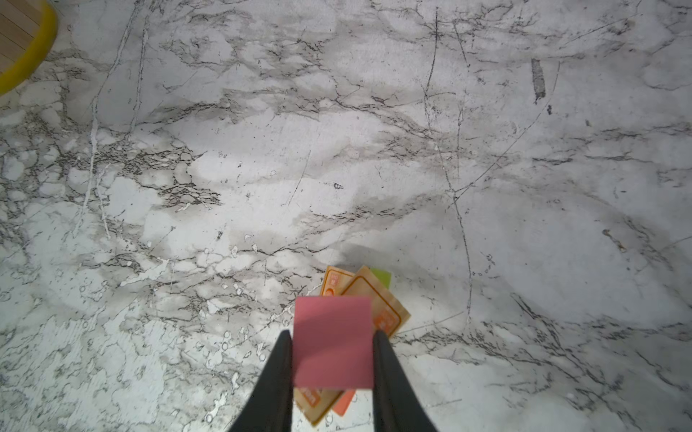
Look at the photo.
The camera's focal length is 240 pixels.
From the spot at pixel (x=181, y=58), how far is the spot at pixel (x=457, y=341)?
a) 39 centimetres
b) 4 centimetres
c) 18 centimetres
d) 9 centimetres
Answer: a)
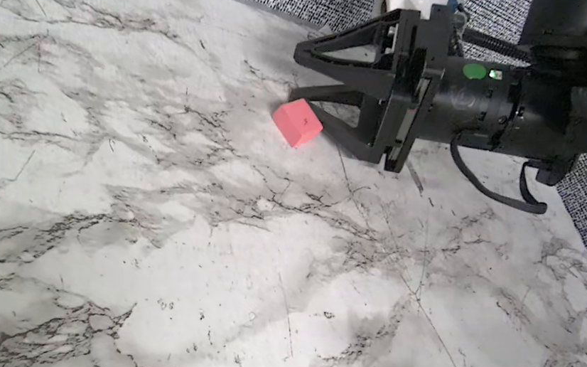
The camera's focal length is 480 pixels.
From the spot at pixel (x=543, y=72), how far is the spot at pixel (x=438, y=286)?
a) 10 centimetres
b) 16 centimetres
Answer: b)
